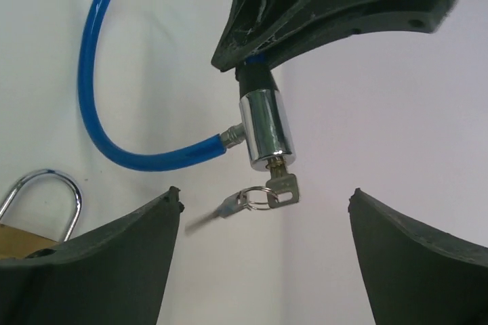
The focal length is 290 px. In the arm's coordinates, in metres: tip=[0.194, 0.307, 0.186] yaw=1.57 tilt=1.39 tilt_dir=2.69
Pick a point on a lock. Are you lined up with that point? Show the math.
Lock: pixel (5, 242)
Spot straight below the gripper: (43, 203)
Offset right in the picture ≈ -0.027 m
Offset up in the picture ≈ -0.026 m
Picture right, in the arm's axes = (cos(yaw), sin(yaw)) = (cos(1.57), sin(1.57)) = (0.001, 1.000)
Picture up, in the arm's axes = (-sin(yaw), cos(yaw)) = (-1.000, 0.001)
Move = offset right * picture right + offset up * picture up = -0.027 * (0.001, 1.000) + (-0.026) * (-1.000, 0.001) = (0.026, -0.027) m
Target = tip + move = (0.194, 0.307) + (0.026, -0.027) = (0.220, 0.280) m
Distance to move = sqrt(0.026^2 + (-0.027)^2) = 0.037 m
Lined up (within 0.02 m)? 0.037 >= 0.02, so no
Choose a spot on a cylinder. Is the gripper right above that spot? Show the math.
Cylinder: pixel (265, 122)
Spot straight below the gripper: (43, 203)
Offset right in the picture ≈ -0.001 m
Offset up in the picture ≈ 0.039 m
Picture right, in the arm's axes = (cos(yaw), sin(yaw)) = (cos(1.57), sin(1.57)) = (0.001, 1.000)
Picture up, in the arm's axes = (-sin(yaw), cos(yaw)) = (-1.000, 0.001)
Move = offset right * picture right + offset up * picture up = -0.001 * (0.001, 1.000) + 0.039 * (-1.000, 0.001) = (-0.039, -0.001) m
Target = tip + move = (0.194, 0.307) + (-0.039, -0.001) = (0.155, 0.306) m
Distance to move = sqrt((-0.039)^2 + (-0.001)^2) = 0.039 m
Lined up (within 0.02 m)? 0.039 >= 0.02, so no
